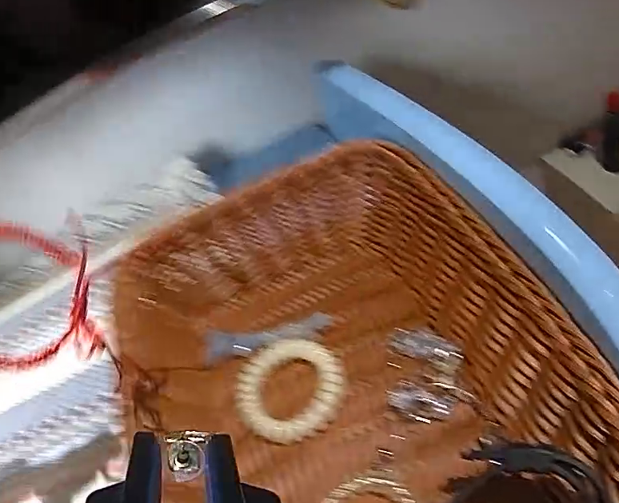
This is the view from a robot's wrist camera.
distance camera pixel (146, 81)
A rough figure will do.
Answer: I'd say 16 inches.
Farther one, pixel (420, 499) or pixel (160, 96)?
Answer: Pixel (160, 96), I'd say.
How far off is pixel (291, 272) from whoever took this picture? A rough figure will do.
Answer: It's 13 inches away.
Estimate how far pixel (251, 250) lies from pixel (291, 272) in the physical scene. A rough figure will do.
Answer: Roughly 1 inch.
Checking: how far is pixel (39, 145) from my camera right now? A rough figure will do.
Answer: Looks like 16 inches.
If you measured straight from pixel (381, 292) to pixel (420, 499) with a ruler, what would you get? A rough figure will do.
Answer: Somewhere around 5 inches.
